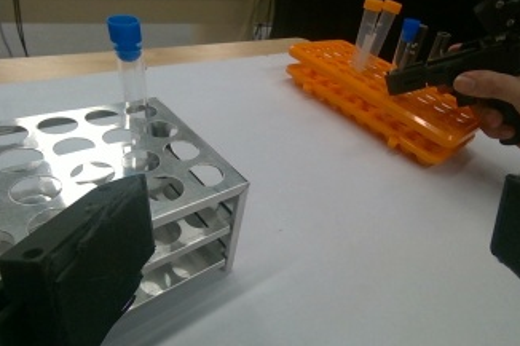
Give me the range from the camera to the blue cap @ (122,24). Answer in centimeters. Around 17.2 cm.
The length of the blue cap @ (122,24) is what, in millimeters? close to 24 mm
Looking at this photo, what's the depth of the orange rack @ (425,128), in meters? It's about 0.360 m away.
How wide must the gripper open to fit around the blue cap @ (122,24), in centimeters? Just about 1.4 cm.
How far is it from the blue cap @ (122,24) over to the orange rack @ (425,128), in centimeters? Estimated: 29.6 cm.
